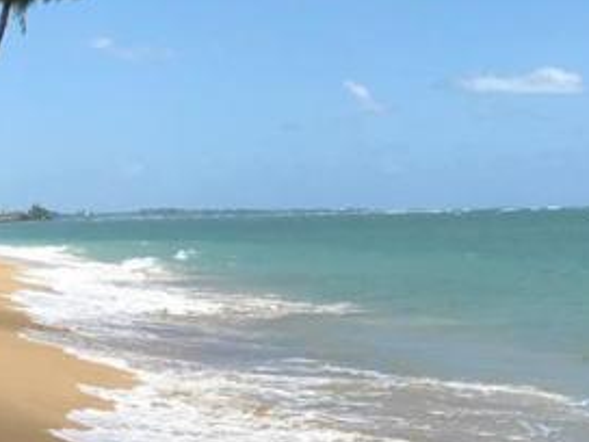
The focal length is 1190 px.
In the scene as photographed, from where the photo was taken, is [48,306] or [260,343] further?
[48,306]

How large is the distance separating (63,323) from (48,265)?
91.0 ft

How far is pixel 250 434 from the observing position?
9019 millimetres

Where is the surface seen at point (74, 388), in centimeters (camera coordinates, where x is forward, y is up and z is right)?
(1062, -152, -199)

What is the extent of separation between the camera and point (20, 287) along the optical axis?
27.8 meters

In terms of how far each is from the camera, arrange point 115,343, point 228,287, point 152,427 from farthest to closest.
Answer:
1. point 228,287
2. point 115,343
3. point 152,427

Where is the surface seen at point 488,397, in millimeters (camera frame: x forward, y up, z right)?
(12026, -1747, 1898)

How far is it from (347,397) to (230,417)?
6.40 ft

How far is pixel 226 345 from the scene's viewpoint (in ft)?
53.6

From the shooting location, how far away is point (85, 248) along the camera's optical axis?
246ft

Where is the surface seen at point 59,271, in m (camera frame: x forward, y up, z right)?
(39.50, -1.71, -7.90)

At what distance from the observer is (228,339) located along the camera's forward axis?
56.8 feet

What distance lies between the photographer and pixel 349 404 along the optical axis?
11.1m

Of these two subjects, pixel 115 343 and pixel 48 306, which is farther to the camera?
pixel 48 306

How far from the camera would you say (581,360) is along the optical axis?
1620 cm

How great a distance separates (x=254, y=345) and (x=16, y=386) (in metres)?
6.67

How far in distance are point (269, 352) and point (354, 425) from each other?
5.92 meters

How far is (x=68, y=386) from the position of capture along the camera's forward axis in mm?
10676

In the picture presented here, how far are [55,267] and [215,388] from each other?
108 feet

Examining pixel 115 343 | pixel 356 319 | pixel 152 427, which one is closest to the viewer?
pixel 152 427

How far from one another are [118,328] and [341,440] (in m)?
9.72

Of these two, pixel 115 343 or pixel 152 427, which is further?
pixel 115 343

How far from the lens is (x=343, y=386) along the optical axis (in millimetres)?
12310
